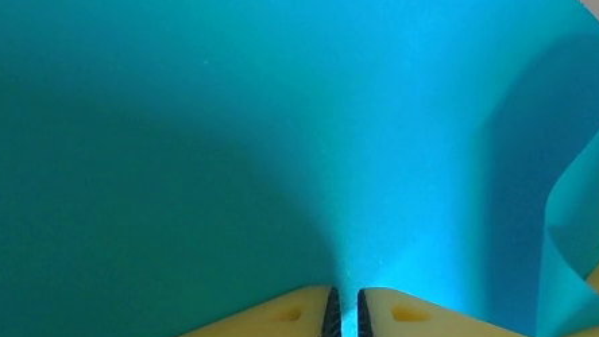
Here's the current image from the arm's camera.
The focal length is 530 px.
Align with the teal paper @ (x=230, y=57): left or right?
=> left
